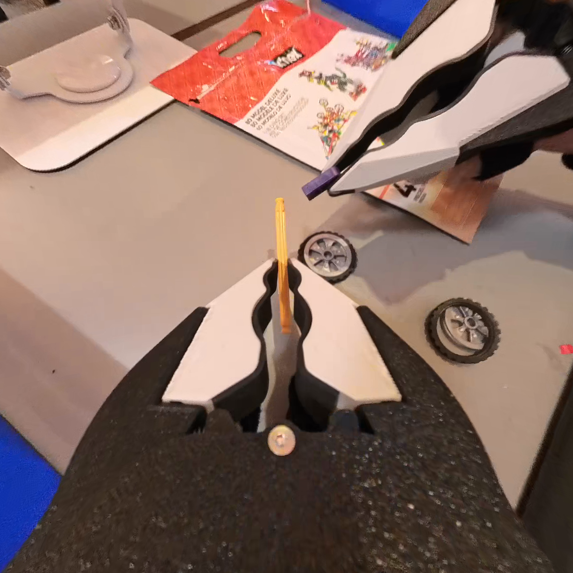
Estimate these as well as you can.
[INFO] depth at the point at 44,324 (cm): 16.7
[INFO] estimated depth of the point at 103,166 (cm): 22.2
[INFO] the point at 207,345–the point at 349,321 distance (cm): 5.1
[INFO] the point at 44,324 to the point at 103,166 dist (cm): 14.8
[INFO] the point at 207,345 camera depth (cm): 7.9
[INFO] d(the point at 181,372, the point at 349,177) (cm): 12.9
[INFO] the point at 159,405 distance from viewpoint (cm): 6.2
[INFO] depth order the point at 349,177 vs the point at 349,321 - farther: point at 349,177
